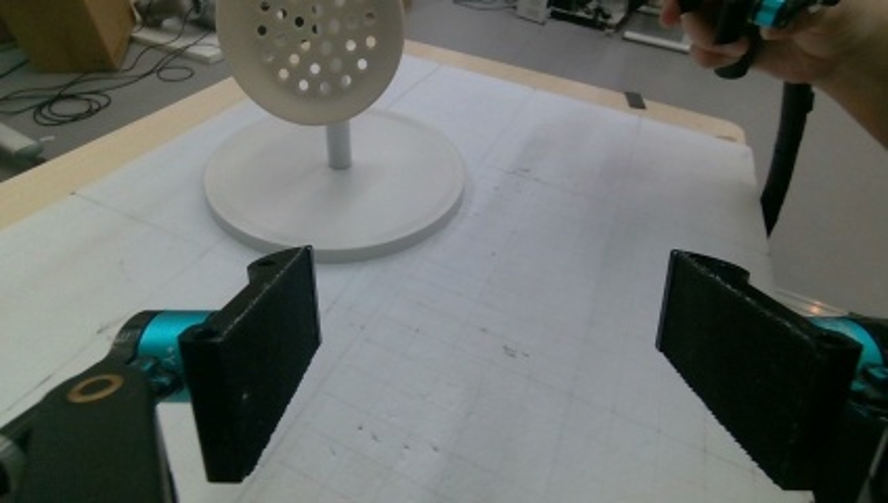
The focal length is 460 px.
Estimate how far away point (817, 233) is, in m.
1.503
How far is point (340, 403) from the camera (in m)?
0.239
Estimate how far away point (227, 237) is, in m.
0.320
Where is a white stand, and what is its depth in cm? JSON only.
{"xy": [361, 210], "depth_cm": 33.8}
